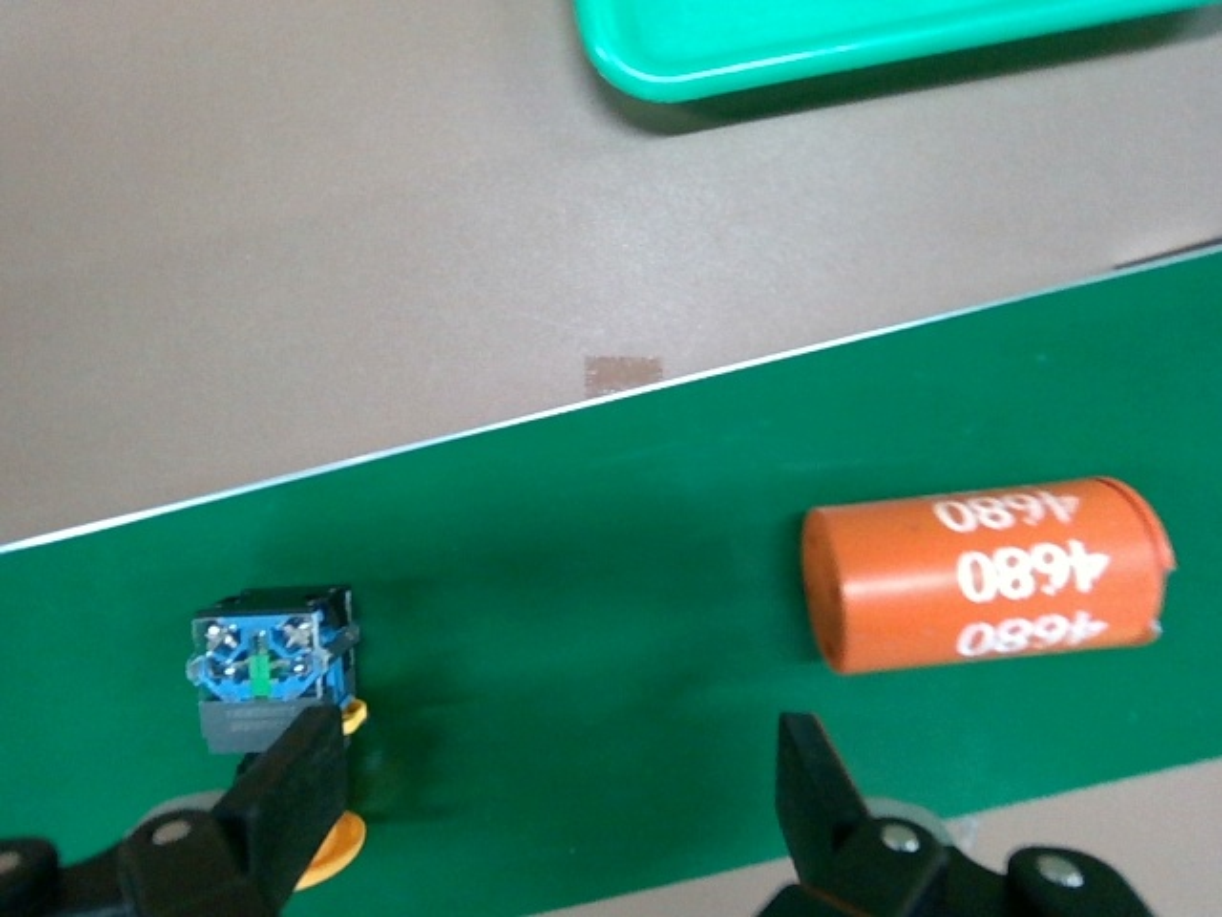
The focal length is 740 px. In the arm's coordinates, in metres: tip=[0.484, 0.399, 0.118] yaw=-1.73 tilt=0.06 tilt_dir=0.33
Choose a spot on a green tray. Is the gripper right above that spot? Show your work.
Green tray: pixel (659, 48)
Where the gripper would land: (583, 653)
Gap right in the picture ≈ 0.027 m
Gap up in the picture ≈ 0.202 m
Picture right, in the arm's axes = (cos(yaw), sin(yaw)) = (cos(-1.73), sin(-1.73)) = (-0.159, -0.987)
Picture up, in the arm's axes = (-sin(yaw), cos(yaw)) = (0.987, -0.159)
Move = gap right × picture right + gap up × picture up = 0.027 × (-0.159, -0.987) + 0.202 × (0.987, -0.159) = (0.195, -0.059) m
Target = tip + move = (0.484, 0.399) + (0.195, -0.059) = (0.679, 0.340) m
Distance to move = √(0.195² + (-0.059)²) = 0.204 m
Lined up (within 0.02 m)? 0.204 ≥ 0.02, so no
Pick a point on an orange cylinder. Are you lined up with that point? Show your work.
Orange cylinder: pixel (1045, 568)
Where the gripper would land: (583, 653)
Gap right in the picture ≈ 0.118 m
Gap up in the picture ≈ 0.031 m
Picture right, in the arm's axes = (cos(yaw), sin(yaw)) = (cos(-1.73), sin(-1.73)) = (-0.159, -0.987)
Picture up, in the arm's axes = (-sin(yaw), cos(yaw)) = (0.987, -0.159)
Move = gap right × picture right + gap up × picture up = 0.118 × (-0.159, -0.987) + 0.031 × (0.987, -0.159) = (0.012, -0.121) m
Target = tip + move = (0.484, 0.399) + (0.012, -0.121) = (0.496, 0.278) m
Distance to move = √(0.012² + (-0.121)²) = 0.122 m
Lined up (within 0.02 m)? 0.122 ≥ 0.02, so no
